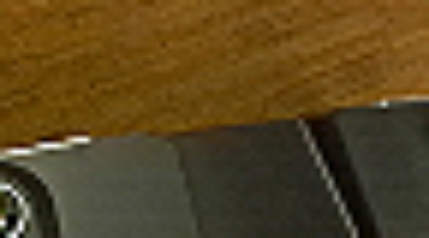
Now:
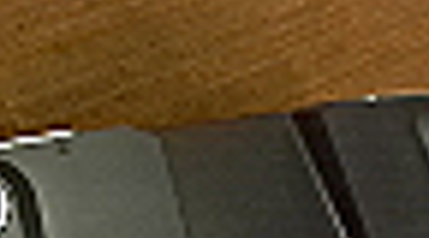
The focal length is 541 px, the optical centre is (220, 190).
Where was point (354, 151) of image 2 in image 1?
[367, 156]
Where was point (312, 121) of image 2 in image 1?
[324, 126]
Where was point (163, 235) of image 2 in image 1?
[175, 237]
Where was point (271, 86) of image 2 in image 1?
[286, 90]
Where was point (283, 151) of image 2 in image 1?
[295, 156]
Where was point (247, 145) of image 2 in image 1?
[260, 150]
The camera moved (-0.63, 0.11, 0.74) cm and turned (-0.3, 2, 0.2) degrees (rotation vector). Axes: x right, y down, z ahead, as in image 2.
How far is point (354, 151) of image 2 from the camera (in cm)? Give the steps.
Same point in image 1: (367, 156)
Lens distortion: small
With the camera's turn undone = (367, 156) rotated by (0.3, -2, -0.2) degrees = (347, 153)
Shift in x = 347 − 354 = -7 px, too small to triangulate
Estimated depth ≈ 59.6 cm
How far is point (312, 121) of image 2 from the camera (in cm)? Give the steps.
Same point in image 1: (324, 126)
Lens distortion: small
With the camera's turn undone = (324, 126) rotated by (0.3, -2, -0.2) degrees = (304, 123)
Shift in x = 304 − 312 = -8 px, too small to triangulate
Estimated depth ≈ 61.0 cm
